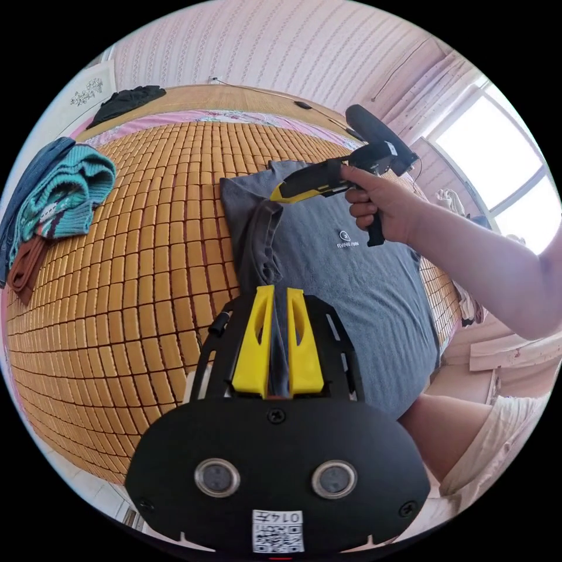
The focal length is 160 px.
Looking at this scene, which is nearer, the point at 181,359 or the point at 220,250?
the point at 181,359

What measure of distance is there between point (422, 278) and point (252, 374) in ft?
1.819

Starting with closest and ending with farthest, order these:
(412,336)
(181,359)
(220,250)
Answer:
1. (181,359)
2. (220,250)
3. (412,336)

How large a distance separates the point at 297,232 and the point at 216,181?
7.17 inches

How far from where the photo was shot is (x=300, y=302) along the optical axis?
105 millimetres

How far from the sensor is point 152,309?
0.533ft

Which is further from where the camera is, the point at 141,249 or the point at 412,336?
the point at 412,336

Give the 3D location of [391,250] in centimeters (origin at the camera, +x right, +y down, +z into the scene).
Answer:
(27.7, -9.2, 36.4)

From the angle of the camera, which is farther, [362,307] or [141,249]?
[362,307]

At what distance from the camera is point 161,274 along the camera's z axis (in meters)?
0.180

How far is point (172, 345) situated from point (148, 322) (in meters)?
0.043

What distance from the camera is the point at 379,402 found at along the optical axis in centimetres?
22.3

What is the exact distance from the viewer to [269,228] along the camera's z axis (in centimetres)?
24.9

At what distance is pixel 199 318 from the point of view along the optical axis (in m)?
0.181

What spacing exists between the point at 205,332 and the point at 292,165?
39.6 centimetres

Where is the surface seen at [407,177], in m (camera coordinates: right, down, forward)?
(0.878, -0.779, 0.813)

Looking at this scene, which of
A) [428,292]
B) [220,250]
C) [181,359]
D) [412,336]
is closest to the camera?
[181,359]

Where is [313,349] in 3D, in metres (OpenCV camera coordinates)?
(0.014, 0.030, 0.075)

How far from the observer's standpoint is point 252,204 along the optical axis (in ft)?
0.849

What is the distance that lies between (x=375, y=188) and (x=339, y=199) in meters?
0.240

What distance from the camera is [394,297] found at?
12.21 inches

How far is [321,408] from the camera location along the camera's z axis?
0.157 ft

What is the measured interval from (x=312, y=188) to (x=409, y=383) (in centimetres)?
41.6
